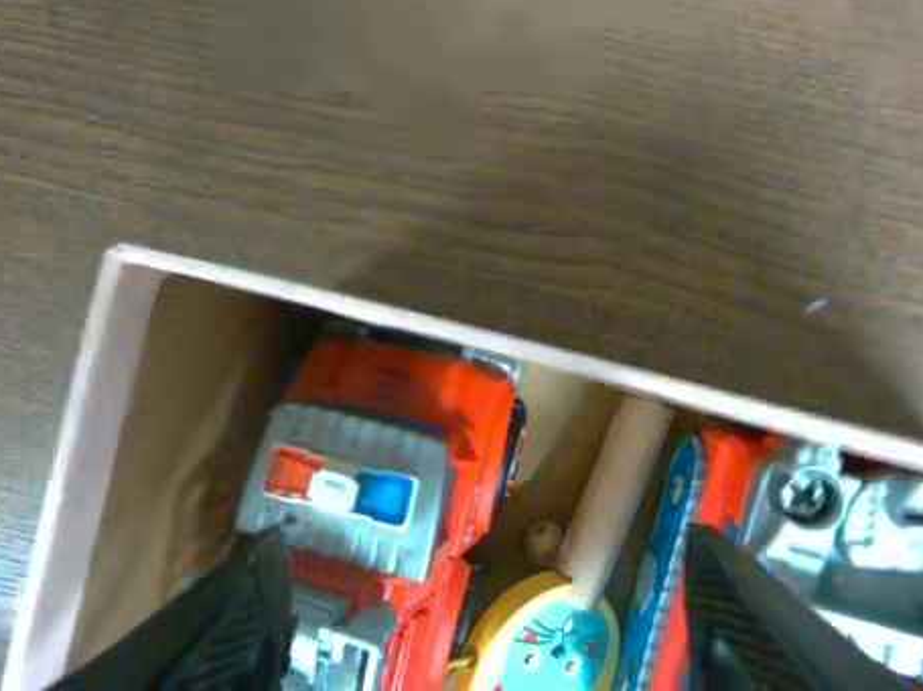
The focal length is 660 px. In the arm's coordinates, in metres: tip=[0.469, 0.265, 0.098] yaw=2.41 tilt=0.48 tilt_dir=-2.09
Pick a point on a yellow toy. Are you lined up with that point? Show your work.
Yellow toy: pixel (534, 641)
Going straight down, the gripper lands at: (497, 481)
Gap right in the image ≈ 0.008 m
Gap up in the image ≈ -0.044 m
Image right, in the arm's axes = (cos(yaw), sin(yaw)) = (cos(2.41), sin(2.41)) = (-0.744, 0.668)
Image up, in the arm's axes = (-sin(yaw), cos(yaw)) = (-0.668, -0.744)
Move = gap right × image right + gap up × image up = 0.008 × (-0.744, 0.668) + (-0.044) × (-0.668, -0.744) = (0.023, 0.038) m
Target = tip + move = (0.469, 0.265) + (0.023, 0.038) = (0.492, 0.303) m
Length of the move = √(0.023² + 0.038²) = 0.044 m
Lined up (within 0.02 m)? 0.044 ≥ 0.02, so no
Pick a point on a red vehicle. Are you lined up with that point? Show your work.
Red vehicle: pixel (378, 477)
Going straight down, the gripper lands at: (497, 481)
Gap right in the image ≈ -0.022 m
Gap up in the image ≈ 0.005 m
Image right, in the arm's axes = (cos(yaw), sin(yaw)) = (cos(2.41), sin(2.41)) = (-0.744, 0.668)
Image up, in the arm's axes = (-sin(yaw), cos(yaw)) = (-0.668, -0.744)
Move = gap right × image right + gap up × image up = -0.022 × (-0.744, 0.668) + 0.005 × (-0.668, -0.744) = (0.013, -0.018) m
Target = tip + move = (0.469, 0.265) + (0.013, -0.018) = (0.482, 0.247) m
Length of the move = √(0.013² + (-0.018)²) = 0.022 m
Lined up (within 0.02 m)? 0.022 ≥ 0.02, so no
